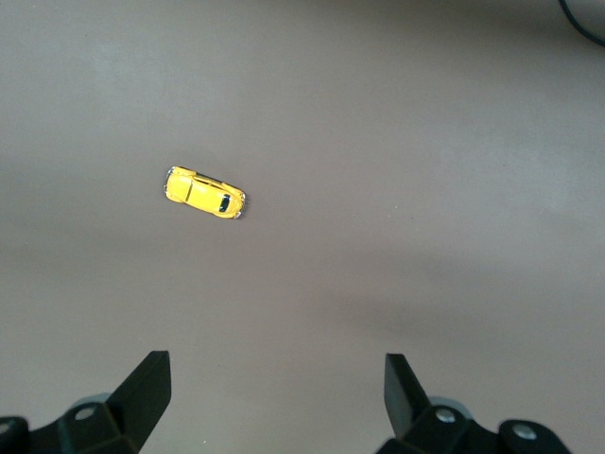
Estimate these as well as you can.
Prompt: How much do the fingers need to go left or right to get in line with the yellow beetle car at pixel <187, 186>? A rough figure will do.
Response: Left: 0.14 meters

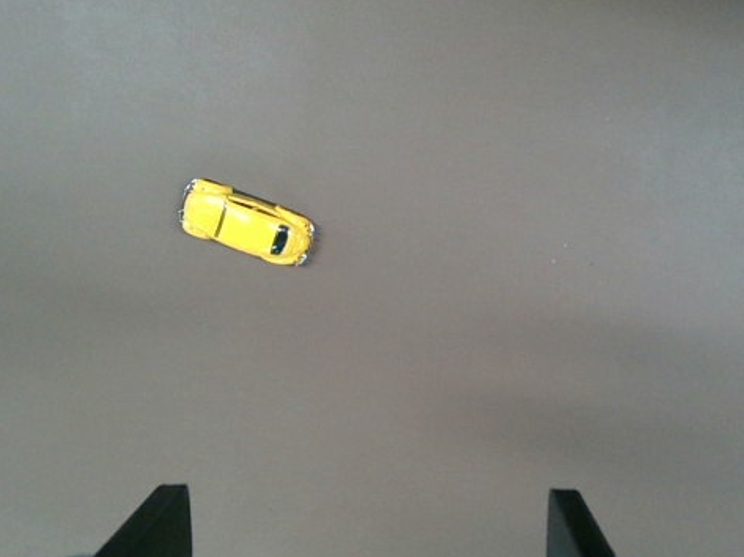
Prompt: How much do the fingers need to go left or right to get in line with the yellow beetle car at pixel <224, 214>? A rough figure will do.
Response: Left: 0.14 meters

